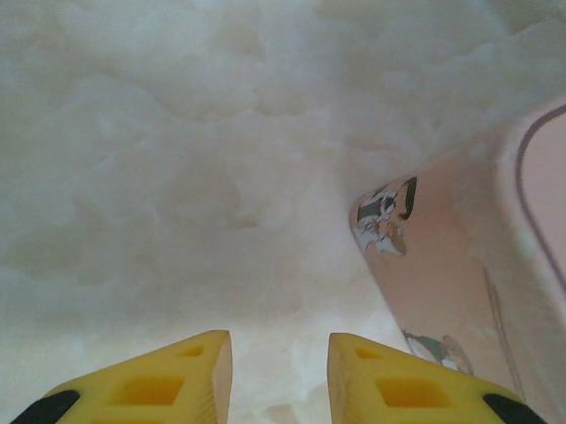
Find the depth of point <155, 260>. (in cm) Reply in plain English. Along the camera's viewing axis, point <155, 260> is 14.0 cm out.
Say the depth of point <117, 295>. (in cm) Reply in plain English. The range from the camera to point <117, 295> is 13.7 cm.
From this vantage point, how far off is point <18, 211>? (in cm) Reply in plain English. Point <18, 211> has a depth from the camera of 13.4 cm.
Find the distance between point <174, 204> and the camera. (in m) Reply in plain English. The depth of point <174, 204> is 0.144 m.
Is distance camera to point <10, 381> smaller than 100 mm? nope
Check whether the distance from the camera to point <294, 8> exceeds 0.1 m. yep
